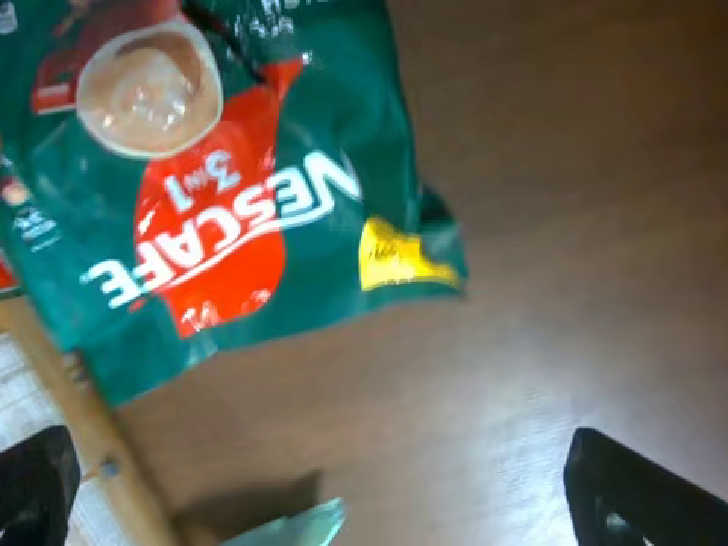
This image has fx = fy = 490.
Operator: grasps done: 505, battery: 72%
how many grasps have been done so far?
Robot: 505 grasps
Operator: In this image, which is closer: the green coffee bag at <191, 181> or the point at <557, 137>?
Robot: The closer one is the green coffee bag at <191, 181>.
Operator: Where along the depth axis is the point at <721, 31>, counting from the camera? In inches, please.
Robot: 10.5 in.
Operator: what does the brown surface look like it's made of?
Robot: wood, or something wood-like
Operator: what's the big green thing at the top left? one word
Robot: bag
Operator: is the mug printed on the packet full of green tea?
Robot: no, it's a creamy brown drink
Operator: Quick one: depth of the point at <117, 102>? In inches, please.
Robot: It's roughly 6.9 in from the lens.
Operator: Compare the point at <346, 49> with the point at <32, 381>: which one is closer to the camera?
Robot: the point at <346, 49>
